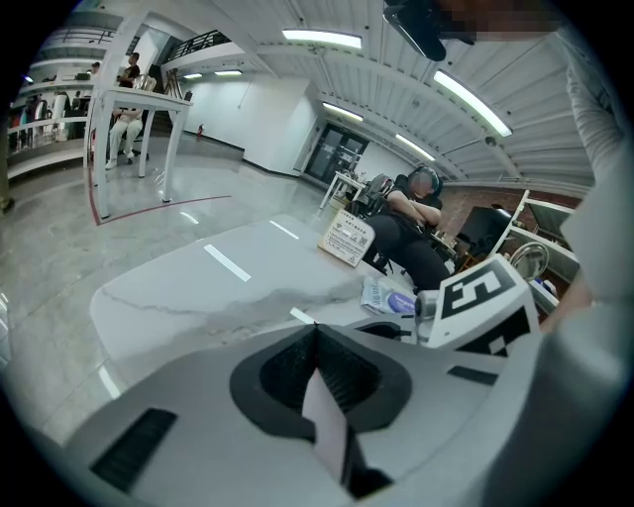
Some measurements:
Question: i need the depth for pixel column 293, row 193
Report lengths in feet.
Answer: Relative to the camera, pixel column 293, row 193 sits at a depth of 9.6 ft.

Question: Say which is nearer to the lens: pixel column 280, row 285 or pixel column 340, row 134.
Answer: For pixel column 280, row 285 versus pixel column 340, row 134, closer to the camera is pixel column 280, row 285.

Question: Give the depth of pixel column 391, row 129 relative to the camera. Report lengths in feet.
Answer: Pixel column 391, row 129 sits 10.3 ft from the camera.

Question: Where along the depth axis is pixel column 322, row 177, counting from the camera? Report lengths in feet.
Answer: The estimated depth of pixel column 322, row 177 from the camera is 16.5 ft.

